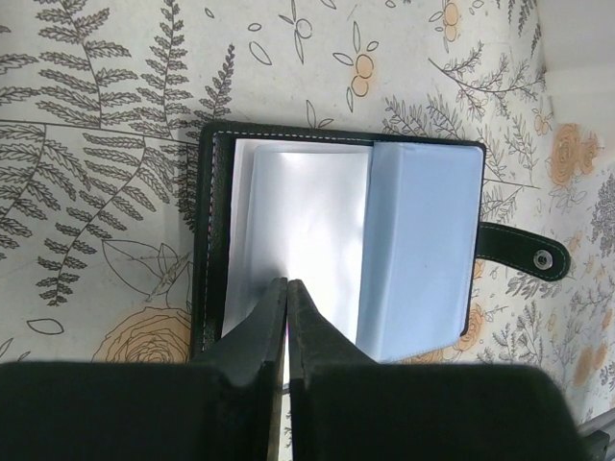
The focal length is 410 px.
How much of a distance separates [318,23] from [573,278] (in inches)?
11.86

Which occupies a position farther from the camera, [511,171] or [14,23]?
[511,171]

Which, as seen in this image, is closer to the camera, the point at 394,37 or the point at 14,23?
the point at 14,23

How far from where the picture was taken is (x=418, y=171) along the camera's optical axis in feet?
0.57

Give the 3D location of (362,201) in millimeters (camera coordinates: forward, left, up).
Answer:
(171, -23, 12)

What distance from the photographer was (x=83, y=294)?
0.12 m

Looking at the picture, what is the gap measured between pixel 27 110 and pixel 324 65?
0.10 metres

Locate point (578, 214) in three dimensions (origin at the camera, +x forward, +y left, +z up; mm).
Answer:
(319, -206, 12)

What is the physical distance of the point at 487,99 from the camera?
0.721 feet

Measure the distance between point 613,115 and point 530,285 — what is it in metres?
0.12

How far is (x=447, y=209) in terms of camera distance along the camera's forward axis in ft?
0.62

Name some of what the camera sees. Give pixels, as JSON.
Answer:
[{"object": "clear sleeve", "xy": [303, 221]}]

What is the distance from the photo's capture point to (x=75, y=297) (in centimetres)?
11.5

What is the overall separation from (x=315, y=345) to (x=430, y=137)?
0.14m

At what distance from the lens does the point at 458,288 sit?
8.04 inches

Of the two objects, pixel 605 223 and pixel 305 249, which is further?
pixel 605 223

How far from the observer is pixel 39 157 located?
0.341ft

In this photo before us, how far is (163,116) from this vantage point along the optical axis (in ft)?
0.40
